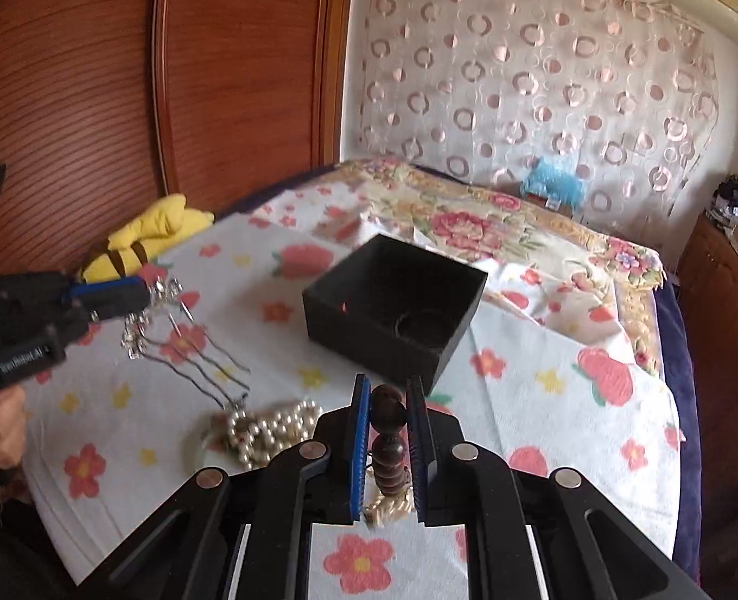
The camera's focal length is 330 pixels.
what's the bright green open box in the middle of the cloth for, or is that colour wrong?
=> The open box is black, not green.
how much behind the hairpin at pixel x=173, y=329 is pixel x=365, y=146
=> Approximately 192.6 centimetres.
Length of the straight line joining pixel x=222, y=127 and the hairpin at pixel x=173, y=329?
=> Approximately 87.1 centimetres.
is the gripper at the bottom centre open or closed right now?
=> It's closed on some dark brown beads.
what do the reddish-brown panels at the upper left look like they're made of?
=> Wood, or a wood-look finish
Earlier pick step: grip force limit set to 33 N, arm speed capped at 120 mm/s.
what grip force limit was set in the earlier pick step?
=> 33 N
